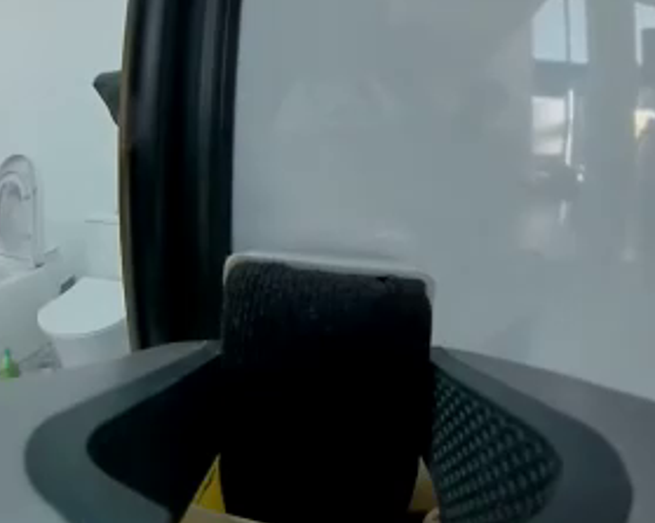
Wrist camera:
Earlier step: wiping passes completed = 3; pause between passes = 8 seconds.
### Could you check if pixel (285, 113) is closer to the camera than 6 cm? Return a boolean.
false

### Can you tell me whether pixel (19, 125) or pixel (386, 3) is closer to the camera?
pixel (386, 3)

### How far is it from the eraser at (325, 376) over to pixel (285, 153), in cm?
roughly 6.6 cm

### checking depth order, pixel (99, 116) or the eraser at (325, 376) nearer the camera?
the eraser at (325, 376)

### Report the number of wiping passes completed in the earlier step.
3 passes

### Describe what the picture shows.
A gripper holds a dark, fabric-textured block with a pale backing in front of a glossy white surface, with a black vertical frame and part of a bathroom to the left.

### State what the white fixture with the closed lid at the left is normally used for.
It is a toilet, used for disposing of human waste.

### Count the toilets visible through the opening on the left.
There is one toilet visible on the left.

